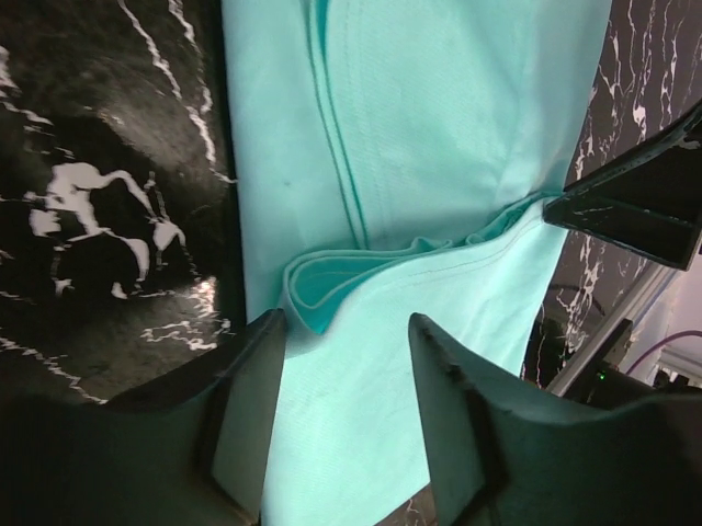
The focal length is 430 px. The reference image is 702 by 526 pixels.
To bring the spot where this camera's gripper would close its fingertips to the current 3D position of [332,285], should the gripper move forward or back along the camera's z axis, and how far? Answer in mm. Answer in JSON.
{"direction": "forward", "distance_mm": 19}

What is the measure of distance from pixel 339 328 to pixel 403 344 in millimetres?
55

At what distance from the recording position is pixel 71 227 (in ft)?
0.416

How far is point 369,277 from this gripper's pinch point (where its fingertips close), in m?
0.026

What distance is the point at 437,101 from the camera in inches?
7.12

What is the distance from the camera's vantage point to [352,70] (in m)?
0.154

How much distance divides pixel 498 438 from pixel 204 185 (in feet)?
0.412

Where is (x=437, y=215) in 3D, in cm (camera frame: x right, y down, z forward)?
(4.1, -2.5, 20.7)

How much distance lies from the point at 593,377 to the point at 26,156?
0.572m

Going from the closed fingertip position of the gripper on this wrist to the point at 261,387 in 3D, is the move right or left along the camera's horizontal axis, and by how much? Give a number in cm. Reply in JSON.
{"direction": "left", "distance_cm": 2.2}

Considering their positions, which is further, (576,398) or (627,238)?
(576,398)

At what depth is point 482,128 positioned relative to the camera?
0.666 ft

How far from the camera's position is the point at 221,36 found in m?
0.135

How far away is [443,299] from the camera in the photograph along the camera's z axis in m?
0.215

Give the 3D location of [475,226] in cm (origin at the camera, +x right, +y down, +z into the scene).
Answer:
(6.5, -2.2, 22.6)

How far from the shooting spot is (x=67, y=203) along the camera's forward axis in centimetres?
12.4

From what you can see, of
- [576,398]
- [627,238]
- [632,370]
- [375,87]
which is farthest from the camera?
[632,370]

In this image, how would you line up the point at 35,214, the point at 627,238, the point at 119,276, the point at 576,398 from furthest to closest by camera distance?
the point at 576,398
the point at 627,238
the point at 119,276
the point at 35,214

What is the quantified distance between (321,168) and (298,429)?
0.115 m

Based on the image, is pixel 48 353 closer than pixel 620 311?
Yes

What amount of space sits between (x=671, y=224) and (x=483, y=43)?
0.445 feet

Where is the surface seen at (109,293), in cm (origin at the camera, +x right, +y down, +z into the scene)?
(-8.0, 0.9, 14.0)

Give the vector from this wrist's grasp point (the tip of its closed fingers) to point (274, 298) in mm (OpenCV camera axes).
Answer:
(-29, -7, 19)

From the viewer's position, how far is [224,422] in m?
0.080

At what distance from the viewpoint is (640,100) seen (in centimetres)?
35.8

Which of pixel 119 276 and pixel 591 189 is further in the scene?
pixel 591 189

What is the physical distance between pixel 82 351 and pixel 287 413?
83mm
